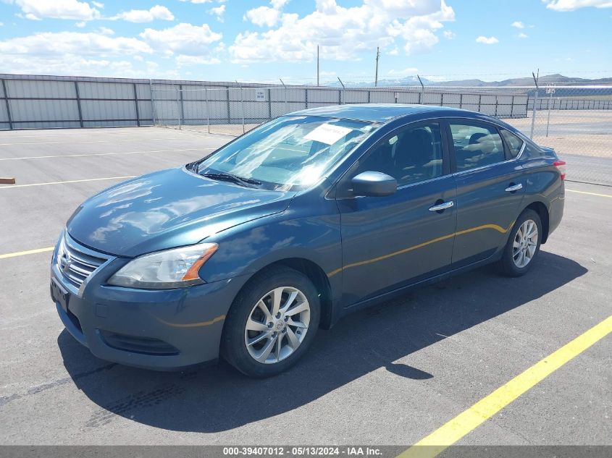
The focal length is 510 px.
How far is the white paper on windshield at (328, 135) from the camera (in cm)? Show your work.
Endpoints: (304, 138), (352, 129)
Actual span ≈ 38.7 cm
Apparent span = √((352 − 304)² + (138 − 129)²) = 49 px
Depth = focal length × actual span / apparent span = 510 × 38.7 / 49 = 402.8 cm
